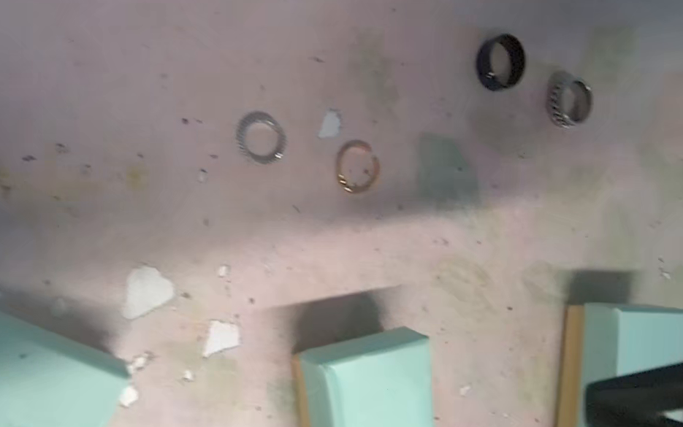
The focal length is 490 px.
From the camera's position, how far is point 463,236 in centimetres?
24.9

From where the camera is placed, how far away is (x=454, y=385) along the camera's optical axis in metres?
0.248

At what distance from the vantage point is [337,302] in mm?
214

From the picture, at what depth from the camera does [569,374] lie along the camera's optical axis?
0.280 meters

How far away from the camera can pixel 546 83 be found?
0.273 meters

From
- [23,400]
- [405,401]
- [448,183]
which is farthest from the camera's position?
[448,183]

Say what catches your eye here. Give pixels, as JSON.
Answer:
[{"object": "gold ring", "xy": [347, 168]}, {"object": "black ring", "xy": [483, 62]}, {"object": "toothed silver ring", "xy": [247, 136]}, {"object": "patterned silver ring", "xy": [556, 98]}]

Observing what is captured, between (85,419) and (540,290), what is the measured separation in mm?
224

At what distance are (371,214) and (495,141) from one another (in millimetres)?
75

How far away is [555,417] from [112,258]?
24.1cm

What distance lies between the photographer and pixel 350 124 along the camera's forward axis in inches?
8.49

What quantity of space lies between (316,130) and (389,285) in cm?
7.2

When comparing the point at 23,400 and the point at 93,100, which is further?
the point at 93,100

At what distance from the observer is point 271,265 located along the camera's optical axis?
0.197 metres

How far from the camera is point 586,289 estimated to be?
0.293m

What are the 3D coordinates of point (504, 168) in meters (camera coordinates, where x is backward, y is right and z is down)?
(-0.261, 0.073, -0.019)

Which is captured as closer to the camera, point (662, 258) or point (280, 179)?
point (280, 179)

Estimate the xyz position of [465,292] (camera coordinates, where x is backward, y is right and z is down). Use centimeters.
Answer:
(-25.1, 5.5, 3.6)
